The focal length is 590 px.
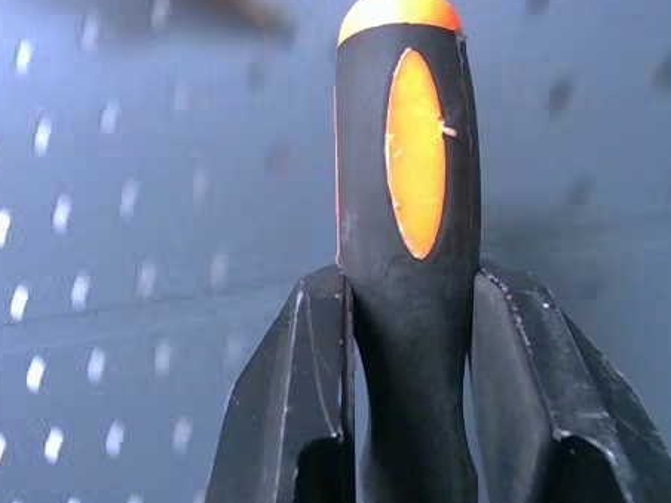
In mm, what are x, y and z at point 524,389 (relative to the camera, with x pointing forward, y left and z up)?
(69, -22, -16)

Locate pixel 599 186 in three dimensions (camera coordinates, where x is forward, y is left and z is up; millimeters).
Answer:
(136, -63, 15)

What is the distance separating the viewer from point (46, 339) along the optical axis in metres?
0.160

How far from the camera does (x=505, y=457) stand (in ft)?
0.244

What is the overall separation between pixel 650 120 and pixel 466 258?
7.7 centimetres

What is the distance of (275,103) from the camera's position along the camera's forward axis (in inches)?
5.74

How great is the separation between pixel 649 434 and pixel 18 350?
156 mm

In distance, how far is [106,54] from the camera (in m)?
0.153

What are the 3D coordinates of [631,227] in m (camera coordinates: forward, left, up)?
(0.135, -0.070, 0.006)

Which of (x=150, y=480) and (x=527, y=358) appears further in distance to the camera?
(x=150, y=480)

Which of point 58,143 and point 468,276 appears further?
point 58,143

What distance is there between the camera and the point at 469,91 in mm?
93

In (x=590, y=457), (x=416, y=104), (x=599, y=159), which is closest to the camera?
(x=590, y=457)

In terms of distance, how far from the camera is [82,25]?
0.504 ft

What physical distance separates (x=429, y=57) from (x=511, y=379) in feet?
0.162

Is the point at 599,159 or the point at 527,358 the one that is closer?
the point at 527,358

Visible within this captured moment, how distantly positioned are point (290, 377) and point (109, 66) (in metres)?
0.117

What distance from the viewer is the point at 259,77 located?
146 mm

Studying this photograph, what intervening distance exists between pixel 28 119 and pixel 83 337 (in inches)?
2.37

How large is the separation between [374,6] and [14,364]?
0.136 metres

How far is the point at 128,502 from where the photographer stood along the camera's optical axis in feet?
0.513

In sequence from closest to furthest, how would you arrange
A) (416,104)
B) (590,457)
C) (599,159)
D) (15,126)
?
(590,457)
(416,104)
(599,159)
(15,126)

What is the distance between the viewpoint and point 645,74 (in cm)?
13.4
